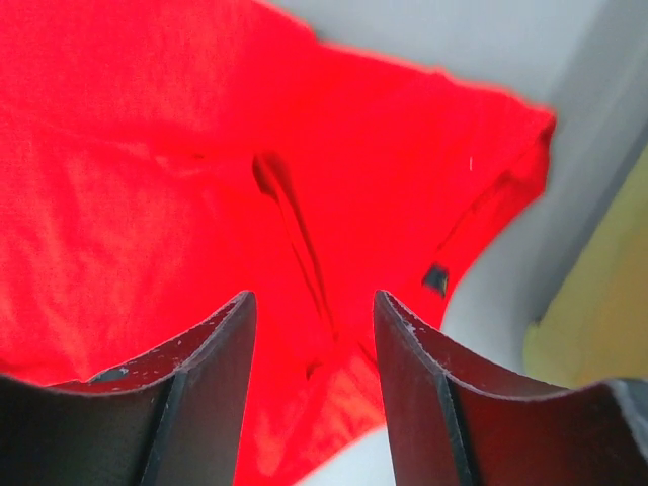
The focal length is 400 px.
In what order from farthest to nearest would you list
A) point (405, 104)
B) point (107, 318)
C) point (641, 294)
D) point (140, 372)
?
point (107, 318), point (405, 104), point (641, 294), point (140, 372)

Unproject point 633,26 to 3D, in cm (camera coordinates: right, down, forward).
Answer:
(19.0, -13.5, 24.1)

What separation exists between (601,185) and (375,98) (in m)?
0.156

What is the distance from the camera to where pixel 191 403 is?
0.238 ft

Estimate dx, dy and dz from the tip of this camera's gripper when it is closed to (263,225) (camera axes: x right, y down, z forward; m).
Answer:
(-0.036, -0.034, 0.111)

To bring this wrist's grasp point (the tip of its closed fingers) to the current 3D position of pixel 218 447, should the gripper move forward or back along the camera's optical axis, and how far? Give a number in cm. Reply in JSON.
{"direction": "back", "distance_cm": 5.8}

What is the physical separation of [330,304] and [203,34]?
19.3 centimetres

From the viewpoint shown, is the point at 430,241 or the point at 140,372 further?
the point at 430,241

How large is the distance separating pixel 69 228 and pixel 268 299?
14.7 centimetres

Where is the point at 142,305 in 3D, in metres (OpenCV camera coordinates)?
(-0.127, 0.041, 0.275)

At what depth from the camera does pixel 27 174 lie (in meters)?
0.268

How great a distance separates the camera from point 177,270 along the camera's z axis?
271mm

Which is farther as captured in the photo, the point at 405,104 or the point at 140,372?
the point at 405,104

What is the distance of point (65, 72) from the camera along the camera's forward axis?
0.258 m

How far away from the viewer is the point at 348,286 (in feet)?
0.865

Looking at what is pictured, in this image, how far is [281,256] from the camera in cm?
26.2

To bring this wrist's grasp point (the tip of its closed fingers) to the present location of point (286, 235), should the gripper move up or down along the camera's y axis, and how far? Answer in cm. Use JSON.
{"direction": "up", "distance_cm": 2.7}

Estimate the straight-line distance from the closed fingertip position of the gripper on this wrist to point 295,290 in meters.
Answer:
0.117

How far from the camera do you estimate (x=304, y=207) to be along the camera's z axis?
0.850 feet

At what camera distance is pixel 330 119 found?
25.2 centimetres

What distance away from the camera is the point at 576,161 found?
252mm

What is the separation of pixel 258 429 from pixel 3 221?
0.754 feet

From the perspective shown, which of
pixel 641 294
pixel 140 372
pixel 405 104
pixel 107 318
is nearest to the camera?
pixel 140 372

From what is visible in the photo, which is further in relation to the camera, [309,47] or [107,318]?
[107,318]

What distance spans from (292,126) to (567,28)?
0.181 m

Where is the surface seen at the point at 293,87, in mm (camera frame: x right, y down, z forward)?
(-20, -101, 251)

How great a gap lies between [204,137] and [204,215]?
2.00 inches
